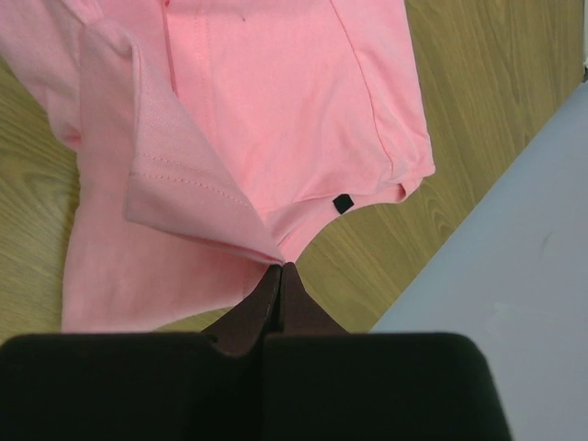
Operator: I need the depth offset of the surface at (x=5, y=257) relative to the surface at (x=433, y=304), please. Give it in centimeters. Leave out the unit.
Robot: -23.1
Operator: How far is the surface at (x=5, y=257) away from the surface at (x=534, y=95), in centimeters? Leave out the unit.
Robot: 53.8
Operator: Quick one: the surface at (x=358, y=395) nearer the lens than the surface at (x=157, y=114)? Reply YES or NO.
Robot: YES.
